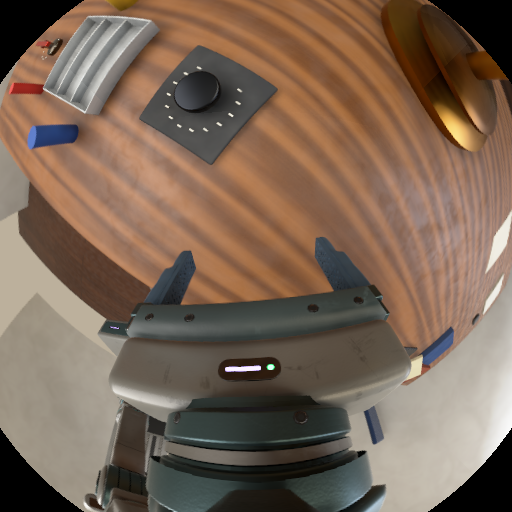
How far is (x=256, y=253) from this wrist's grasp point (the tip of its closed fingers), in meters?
0.107

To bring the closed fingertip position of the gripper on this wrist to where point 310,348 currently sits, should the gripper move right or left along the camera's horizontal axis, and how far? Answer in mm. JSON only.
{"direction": "right", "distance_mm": 20}

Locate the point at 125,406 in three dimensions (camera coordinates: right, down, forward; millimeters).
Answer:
(-335, 386, 278)

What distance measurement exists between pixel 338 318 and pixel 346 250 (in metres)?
0.239

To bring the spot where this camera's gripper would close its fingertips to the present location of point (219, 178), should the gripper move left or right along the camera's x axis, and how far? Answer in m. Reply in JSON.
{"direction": "left", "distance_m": 0.044}

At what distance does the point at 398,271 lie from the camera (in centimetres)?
29.7

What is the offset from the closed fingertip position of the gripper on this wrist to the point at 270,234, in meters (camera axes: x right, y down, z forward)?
(0.022, -0.027, 0.092)

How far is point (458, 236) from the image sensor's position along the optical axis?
0.844 feet

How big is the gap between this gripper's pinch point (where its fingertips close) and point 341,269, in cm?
7.9

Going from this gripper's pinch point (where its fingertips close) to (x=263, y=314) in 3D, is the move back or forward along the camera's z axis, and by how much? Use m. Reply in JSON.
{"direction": "back", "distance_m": 0.094}

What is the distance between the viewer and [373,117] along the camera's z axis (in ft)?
0.555

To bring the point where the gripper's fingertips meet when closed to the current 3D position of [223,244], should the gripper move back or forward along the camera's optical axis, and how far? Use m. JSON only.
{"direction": "forward", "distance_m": 0.098}

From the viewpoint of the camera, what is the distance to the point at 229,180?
219mm

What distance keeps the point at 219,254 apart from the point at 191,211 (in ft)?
0.246

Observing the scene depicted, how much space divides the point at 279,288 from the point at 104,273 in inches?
61.68

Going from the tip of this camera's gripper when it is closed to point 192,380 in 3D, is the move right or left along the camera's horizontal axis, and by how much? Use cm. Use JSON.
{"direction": "left", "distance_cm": 1.7}

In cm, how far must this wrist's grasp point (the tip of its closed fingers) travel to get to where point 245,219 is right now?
9.4

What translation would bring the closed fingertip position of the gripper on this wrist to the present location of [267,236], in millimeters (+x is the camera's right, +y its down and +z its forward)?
(18, -25, 94)

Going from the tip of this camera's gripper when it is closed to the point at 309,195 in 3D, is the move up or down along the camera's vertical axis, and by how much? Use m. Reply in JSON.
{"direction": "up", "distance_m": 0.077}

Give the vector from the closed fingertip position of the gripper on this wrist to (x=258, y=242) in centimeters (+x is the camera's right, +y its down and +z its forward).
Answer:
(0.6, -1.7, 9.8)
